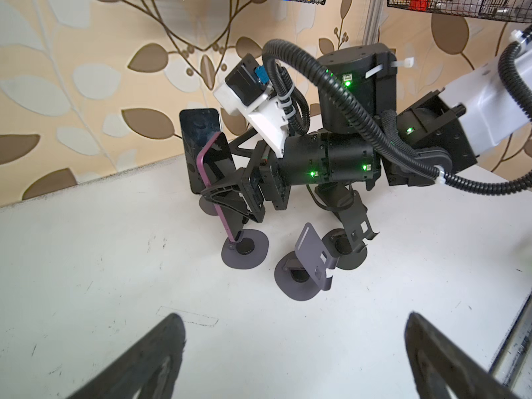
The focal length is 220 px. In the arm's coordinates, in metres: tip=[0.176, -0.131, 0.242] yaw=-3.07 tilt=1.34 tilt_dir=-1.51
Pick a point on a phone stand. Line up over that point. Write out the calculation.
Phone stand: at (245, 248)
Spot straight below the gripper: below the image
Error right in the image ≈ -0.073 m
Error up in the image ≈ 0.214 m
Image right, in the arm's axes = (cos(yaw), sin(yaw)) = (cos(-3.07), sin(-3.07)) = (-0.997, -0.072)
Image up, in the arm's axes = (-sin(yaw), cos(yaw)) = (0.072, -0.997)
Move = error right × image right + error up × image up = -0.073 × (-0.997, -0.072) + 0.214 × (0.072, -0.997) = (0.088, -0.208) m
New position = tip + move = (0.176, -0.131) + (0.088, -0.208) = (0.264, -0.339) m
Distance to move = √(0.088² + (-0.208)²) = 0.226 m
Lined up before moving (within 0.02 m)? 0.226 ≥ 0.02, so no
